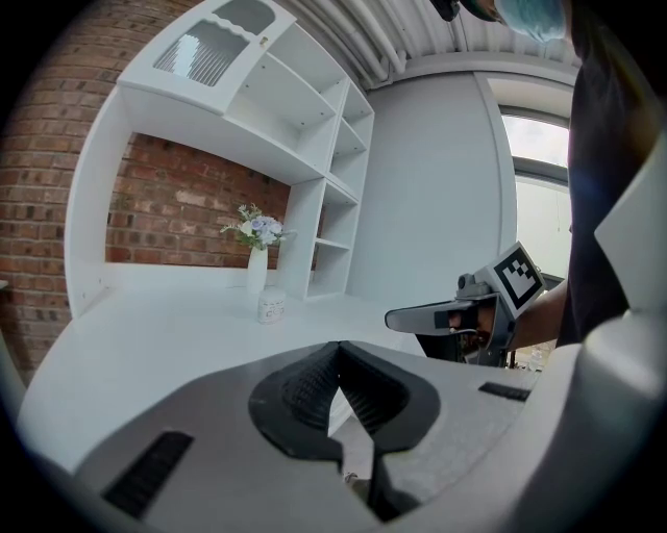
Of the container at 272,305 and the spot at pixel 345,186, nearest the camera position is the container at 272,305.
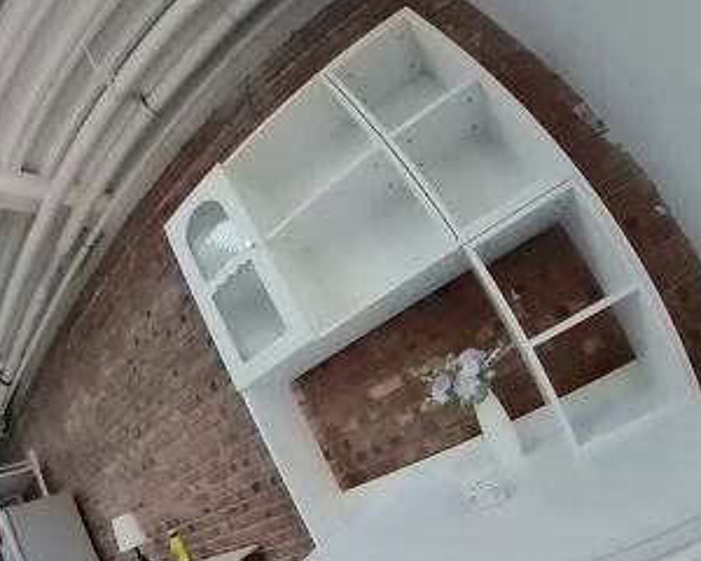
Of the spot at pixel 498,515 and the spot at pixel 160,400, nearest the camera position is the spot at pixel 498,515.
